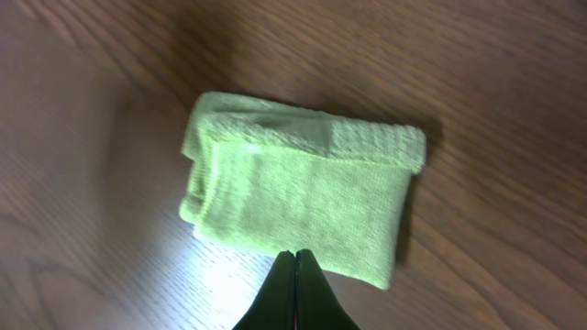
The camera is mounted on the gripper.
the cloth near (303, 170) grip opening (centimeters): 10.8
